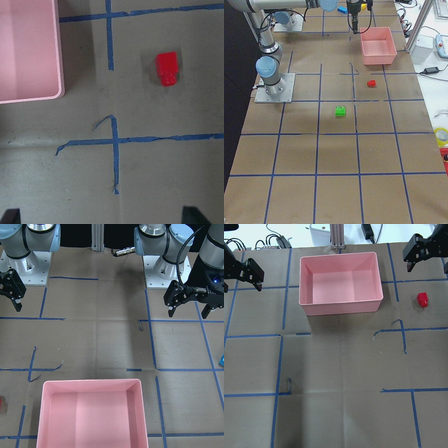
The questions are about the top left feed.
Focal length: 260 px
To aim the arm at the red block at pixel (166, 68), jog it 14 centimetres to the right and 11 centimetres up.
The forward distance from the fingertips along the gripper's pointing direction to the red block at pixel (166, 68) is 32 centimetres.
